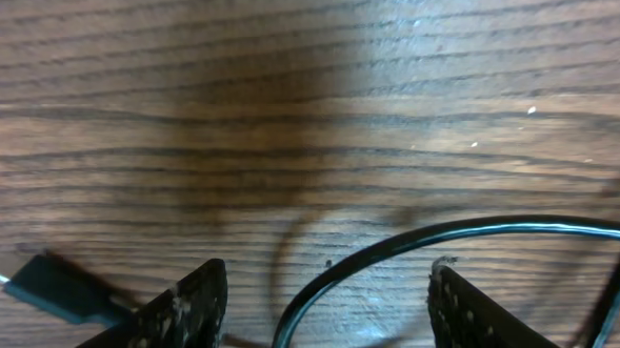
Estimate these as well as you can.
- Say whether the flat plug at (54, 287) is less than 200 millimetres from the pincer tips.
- Yep.
